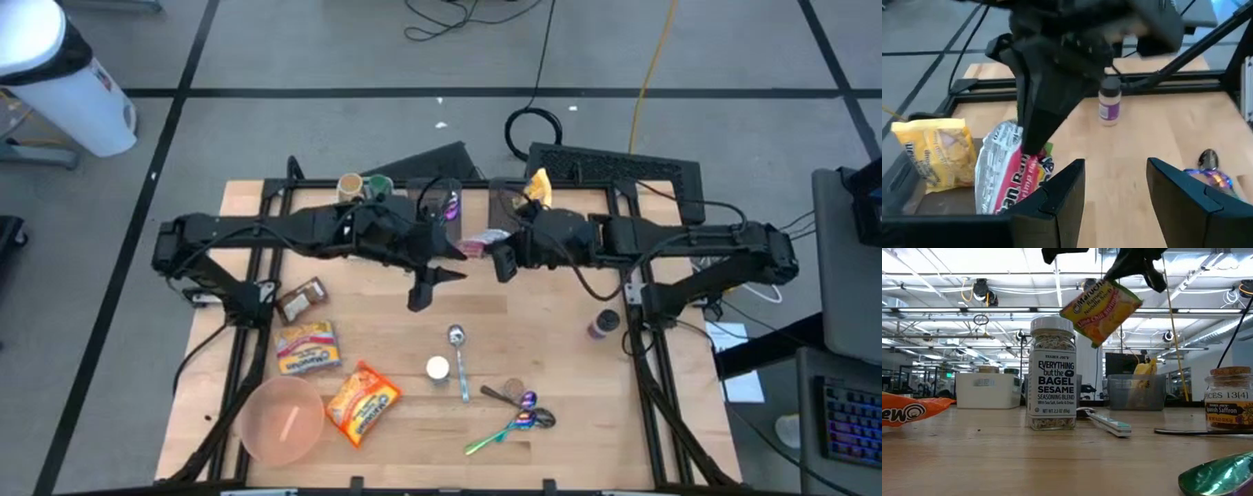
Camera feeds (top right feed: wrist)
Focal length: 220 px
**What's the grasp width for the yellow snack bag located at (933, 149), in meters? A rough figure will do.**
0.10

